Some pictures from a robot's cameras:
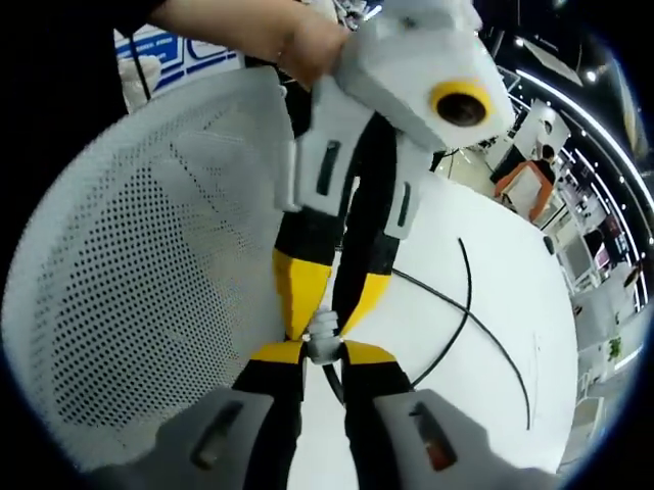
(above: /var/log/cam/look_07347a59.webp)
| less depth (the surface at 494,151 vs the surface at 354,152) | the surface at 354,152 |
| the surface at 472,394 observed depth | 0.224 m |
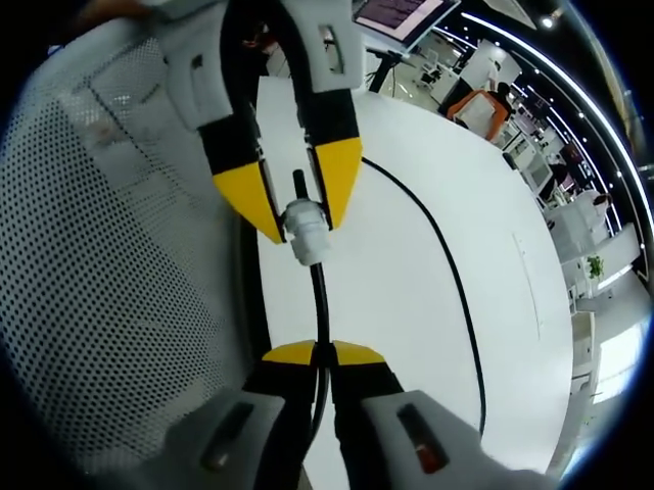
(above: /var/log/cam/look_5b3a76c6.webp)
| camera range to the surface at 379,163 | 0.311 m |
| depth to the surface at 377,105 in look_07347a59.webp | 0.082 m |
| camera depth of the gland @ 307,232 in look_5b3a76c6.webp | 0.096 m |
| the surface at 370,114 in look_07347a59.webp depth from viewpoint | 0.089 m |
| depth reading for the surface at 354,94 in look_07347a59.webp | 0.079 m |
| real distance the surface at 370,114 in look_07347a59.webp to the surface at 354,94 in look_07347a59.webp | 0.014 m |
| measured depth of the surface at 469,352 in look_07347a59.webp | 0.264 m |
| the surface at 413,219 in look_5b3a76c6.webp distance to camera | 0.282 m |
